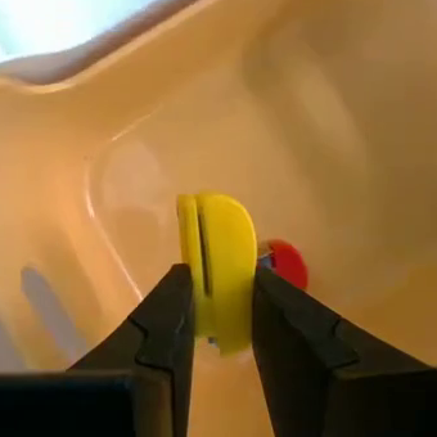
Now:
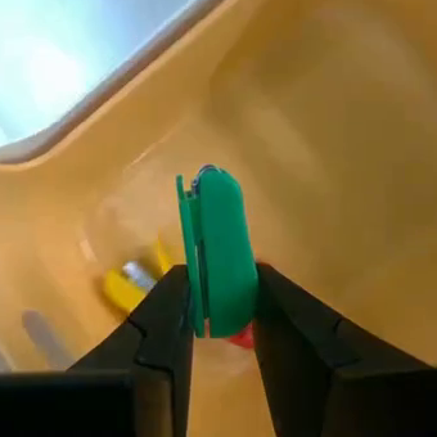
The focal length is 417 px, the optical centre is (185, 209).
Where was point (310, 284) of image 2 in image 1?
[330, 269]
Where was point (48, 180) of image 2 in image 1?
[63, 112]
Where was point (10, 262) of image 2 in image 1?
[13, 204]
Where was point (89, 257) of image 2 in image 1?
[90, 212]
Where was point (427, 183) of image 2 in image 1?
out of view
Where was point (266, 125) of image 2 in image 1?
[308, 90]
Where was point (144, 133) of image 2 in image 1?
[175, 77]
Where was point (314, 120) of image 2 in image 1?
[360, 92]
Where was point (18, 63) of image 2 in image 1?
out of view
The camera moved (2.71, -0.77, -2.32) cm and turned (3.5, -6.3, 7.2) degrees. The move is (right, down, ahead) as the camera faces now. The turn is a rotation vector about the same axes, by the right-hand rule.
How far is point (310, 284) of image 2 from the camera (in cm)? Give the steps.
Same point in image 1: (330, 269)
Lens distortion: small
Without the rotation = (330, 269) rotated by (-3.5, 6.3, -7.2) degrees = (394, 276)
Disparity in x = 394 − 310 = 84 px
Pixels from centre = 394 − 185 = 209 px
Depth = (focal length × move right − pixels from centre × move ahead) / disparity = (417 × 2.71 − 209 × (-2.32)) / 84 = (1130.07 − (-484.88)) / 84 = 1614.95 / 84 = 19.2 cm
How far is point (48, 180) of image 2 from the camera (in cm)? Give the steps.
Same point in image 1: (63, 112)
Lens distortion: small
Without the rotation = (63, 112) rotated by (-3.5, 6.3, -7.2) degrees = (103, 153)
Disparity in x = 103 − 48 = 55 px
Pixels from centre = 103 − 185 = -82 px
Depth = (focal length × move right − pixels from centre × move ahead) / disparity = (417 × 2.71 − (-82) × (-2.32)) / 55 = (1130.07 − 190.24) / 55 = 939.83 / 55 = 17.1 cm
